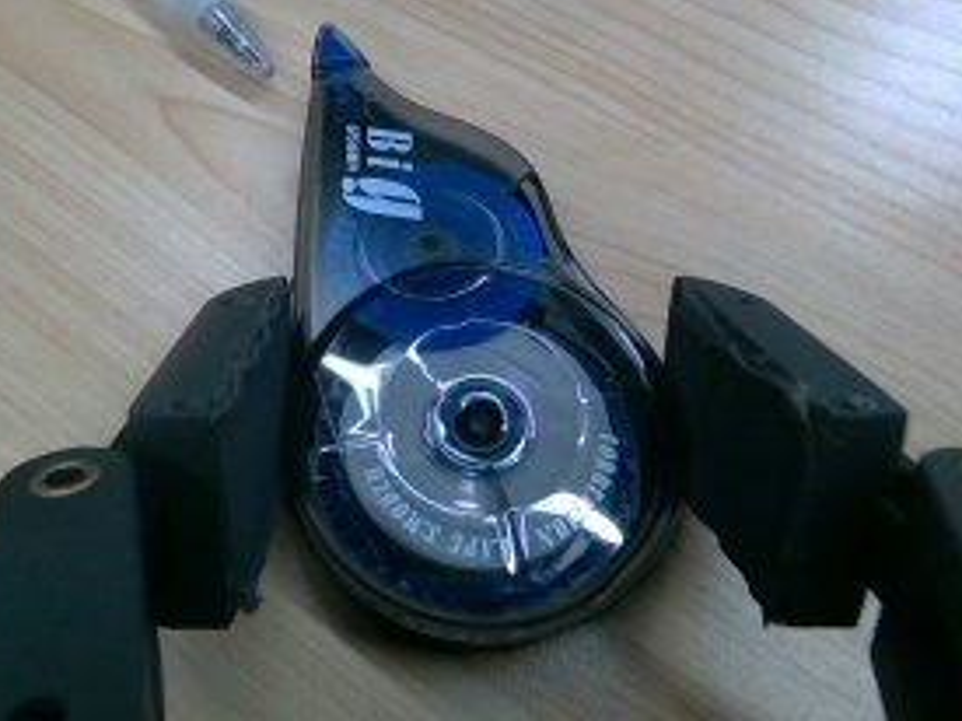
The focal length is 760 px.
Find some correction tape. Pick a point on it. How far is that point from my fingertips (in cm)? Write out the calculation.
Where the fingertips would meet: pixel (478, 344), depth ≈ 11.2 cm
Correction tape: pixel (487, 467), depth ≈ 8.0 cm
Ahead = object depth − fingertip depth = 8.0 − 11.2 = -3.2 cm
Right of the fingertips ≈ -0.1 cm
Down from the fingertips ≈ 1.1 cm
Total distance = √(ahead² + right² + down²) = √((-3.2)² + (-0.1)² + 1.1²) = 3.4 cm
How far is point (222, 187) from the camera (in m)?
0.13
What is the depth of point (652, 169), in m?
0.13
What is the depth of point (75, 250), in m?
0.12
